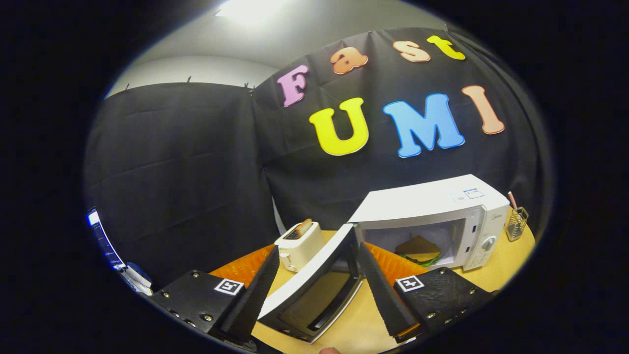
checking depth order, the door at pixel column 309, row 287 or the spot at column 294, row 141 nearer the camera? The nearer one is the door at pixel column 309, row 287.
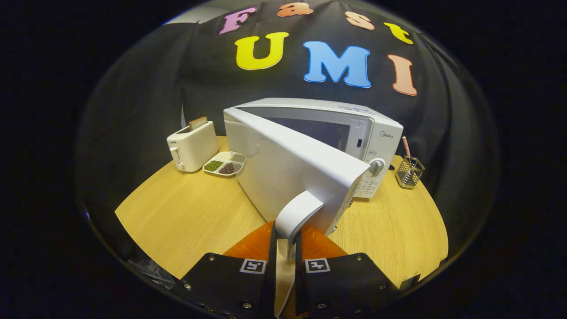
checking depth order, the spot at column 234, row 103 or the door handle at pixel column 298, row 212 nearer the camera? The nearer one is the door handle at pixel column 298, row 212.
